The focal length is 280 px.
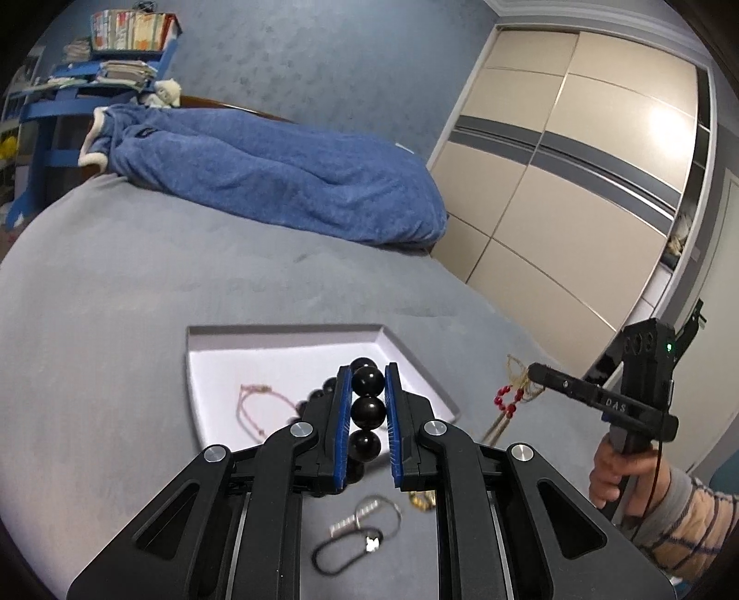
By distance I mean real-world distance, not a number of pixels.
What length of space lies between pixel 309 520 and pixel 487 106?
225.0 cm

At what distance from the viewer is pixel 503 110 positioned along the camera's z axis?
4.650ft

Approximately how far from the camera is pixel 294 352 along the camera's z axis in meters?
0.356

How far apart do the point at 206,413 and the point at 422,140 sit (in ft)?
7.065

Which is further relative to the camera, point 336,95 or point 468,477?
point 336,95

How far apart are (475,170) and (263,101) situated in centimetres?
138.5

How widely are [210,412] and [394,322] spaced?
1.282 ft

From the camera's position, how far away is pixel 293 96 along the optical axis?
1280 mm

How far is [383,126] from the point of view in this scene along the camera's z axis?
1.640 metres

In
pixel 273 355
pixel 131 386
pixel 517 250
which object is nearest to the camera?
pixel 131 386

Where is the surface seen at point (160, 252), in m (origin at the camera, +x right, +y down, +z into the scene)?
(-0.378, -0.095, 0.407)

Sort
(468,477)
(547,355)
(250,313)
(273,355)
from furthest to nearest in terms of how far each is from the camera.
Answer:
(547,355)
(250,313)
(273,355)
(468,477)

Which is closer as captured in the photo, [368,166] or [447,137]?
[368,166]

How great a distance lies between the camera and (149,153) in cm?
56.4

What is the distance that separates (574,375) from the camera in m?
1.054

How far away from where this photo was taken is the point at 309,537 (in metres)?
0.167

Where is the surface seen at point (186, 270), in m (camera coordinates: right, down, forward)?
(-0.307, -0.058, 0.403)

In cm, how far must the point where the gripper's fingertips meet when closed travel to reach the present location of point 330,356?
25.8

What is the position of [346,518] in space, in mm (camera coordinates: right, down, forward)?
(-20, 185, 195)

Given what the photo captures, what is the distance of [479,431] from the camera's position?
1.185ft

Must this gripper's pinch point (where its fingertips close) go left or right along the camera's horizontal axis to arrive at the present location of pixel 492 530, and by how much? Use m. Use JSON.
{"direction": "right", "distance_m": 0.026}

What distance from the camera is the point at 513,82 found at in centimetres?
130.9

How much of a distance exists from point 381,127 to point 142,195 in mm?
1575

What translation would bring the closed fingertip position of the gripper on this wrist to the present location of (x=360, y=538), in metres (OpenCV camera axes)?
(-0.008, 0.163, 0.050)

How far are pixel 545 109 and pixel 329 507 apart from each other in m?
1.982

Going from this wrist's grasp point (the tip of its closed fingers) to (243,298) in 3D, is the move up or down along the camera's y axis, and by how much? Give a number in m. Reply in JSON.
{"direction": "up", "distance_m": 0.045}

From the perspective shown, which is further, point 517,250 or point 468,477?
point 517,250
